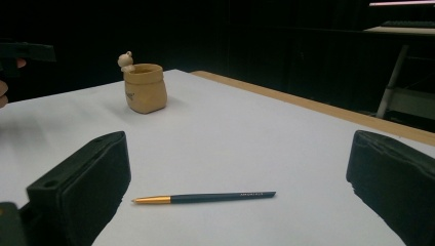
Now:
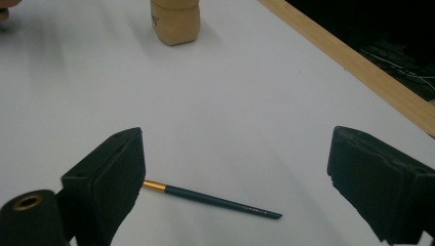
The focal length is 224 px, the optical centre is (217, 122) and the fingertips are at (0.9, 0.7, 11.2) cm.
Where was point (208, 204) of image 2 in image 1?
[210, 202]
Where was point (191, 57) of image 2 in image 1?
[165, 117]
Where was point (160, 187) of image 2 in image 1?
[165, 198]
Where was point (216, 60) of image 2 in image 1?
[187, 115]
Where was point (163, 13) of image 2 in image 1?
[137, 88]
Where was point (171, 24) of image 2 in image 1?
[145, 95]
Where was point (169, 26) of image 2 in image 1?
[143, 97]
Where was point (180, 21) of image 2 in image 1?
[151, 92]
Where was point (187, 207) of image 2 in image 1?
[193, 208]
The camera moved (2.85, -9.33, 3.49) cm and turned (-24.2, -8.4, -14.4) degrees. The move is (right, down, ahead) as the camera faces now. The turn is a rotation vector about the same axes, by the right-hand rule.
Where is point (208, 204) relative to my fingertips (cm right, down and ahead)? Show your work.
Match in image 1: (210, 202)
Lens distortion: small
With the camera's turn undone = (210, 202) rotated by (24.2, 8.4, 14.4) degrees = (235, 105)
Disparity in y = 105 - 204 = -99 px
Pixels from centre = 105 - 122 = -17 px
Depth = (focal length * move down - pixels from centre * move ahead) / disparity = (224 * (-9.33) - (-17) * 3.49) / (-99) = (-2089.92 - (-59.33)) / (-99) = -2030.59 / (-99) = 20.5 cm
Right of the camera = (x - centre x) * depth / focal length = (208 - 217) * 20.5 / 224 = -0.8 cm
Down from the camera = (y - centre y) * depth / focal length = (204 - 122) * 20.5 / 224 = 7.5 cm
Offset = (right, down, depth) - fingertips = (-0.8, 7.5, 20.5) - (0.9, 0.7, 11.2) = (-1.7, 6.8, 9.3) cm
Is that point where the fingertips would close? no
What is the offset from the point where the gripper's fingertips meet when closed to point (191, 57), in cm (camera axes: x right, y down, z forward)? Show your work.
Match in image 1: (165, 117)
Lens distortion: small
With the camera's turn undone = (165, 117) rotated by (24.2, 8.4, 14.4) degrees = (211, 7)
Disparity in y = 7 - 57 = -50 px
Pixels from centre = 7 - 122 = -115 px
Depth = (focal length * move down - pixels from centre * move ahead) / disparity = (224 * (-9.33) - (-115) * 3.49) / (-50) = (-2089.92 - (-401.35)) / (-50) = -1688.57 / (-50) = 33.8 cm
Right of the camera = (x - centre x) * depth / focal length = (191 - 217) * 33.8 / 224 = -3.9 cm
Down from the camera = (y - centre y) * depth / focal length = (57 - 122) * 33.8 / 224 = -9.8 cm
Offset = (right, down, depth) - fingertips = (-3.9, -9.8, 33.8) - (0.9, 0.7, 11.2) = (-4.8, -10.5, 22.6) cm
Is that point where the fingertips would close? no
